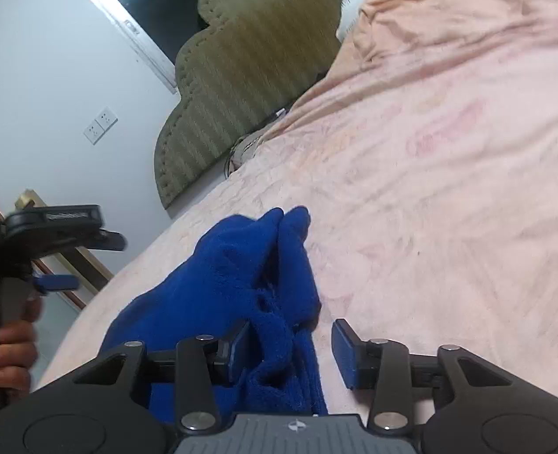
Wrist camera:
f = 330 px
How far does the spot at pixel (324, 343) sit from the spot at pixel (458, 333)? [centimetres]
6.4 centimetres
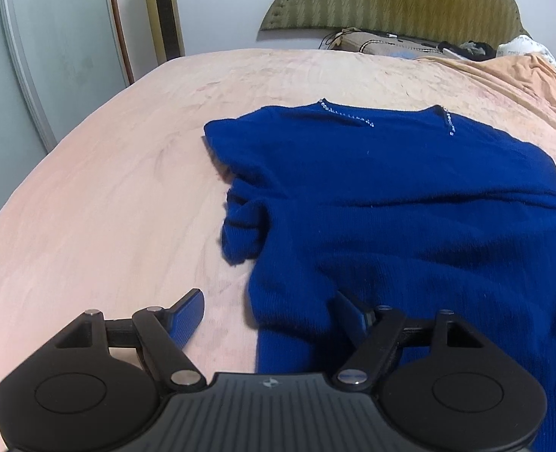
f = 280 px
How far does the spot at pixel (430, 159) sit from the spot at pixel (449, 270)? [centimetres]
16.4 centimetres
